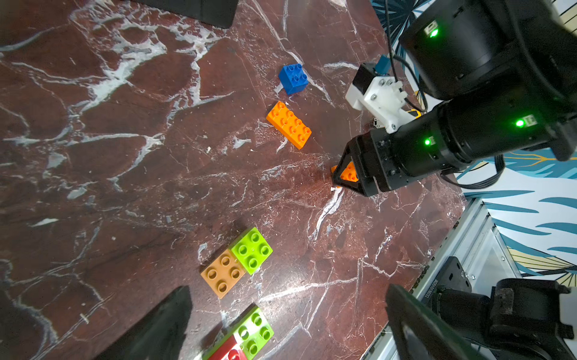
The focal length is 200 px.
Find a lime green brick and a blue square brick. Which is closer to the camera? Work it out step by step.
Lime green brick: pixel (253, 251), depth: about 20.4 cm
Blue square brick: pixel (293, 78), depth: about 28.9 cm
Comparison: 20.4 < 28.9
Closer to the camera: lime green brick
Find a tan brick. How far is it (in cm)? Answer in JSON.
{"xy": [223, 273], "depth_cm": 20.5}
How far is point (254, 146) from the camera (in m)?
0.264
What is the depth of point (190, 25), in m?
0.262
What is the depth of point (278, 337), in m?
0.225
